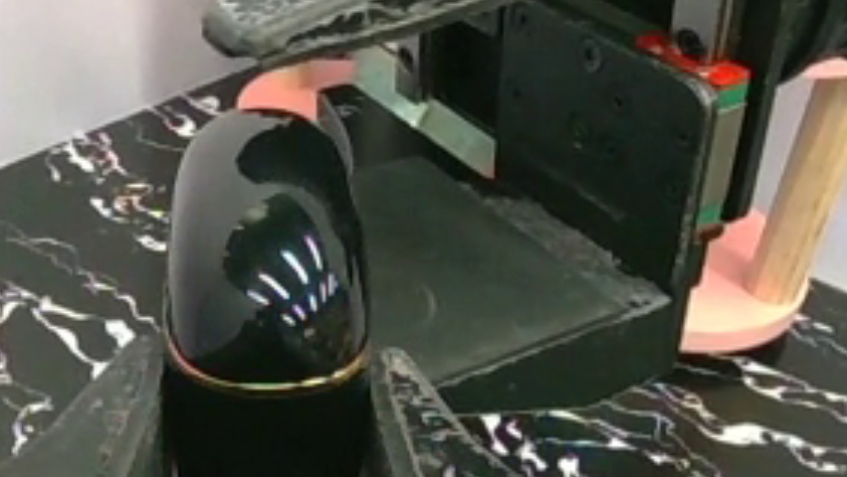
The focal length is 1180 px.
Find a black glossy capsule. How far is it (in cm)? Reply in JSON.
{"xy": [263, 390], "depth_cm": 12.0}
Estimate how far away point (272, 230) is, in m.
0.125
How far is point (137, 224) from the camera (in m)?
0.735
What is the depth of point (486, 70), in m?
0.245
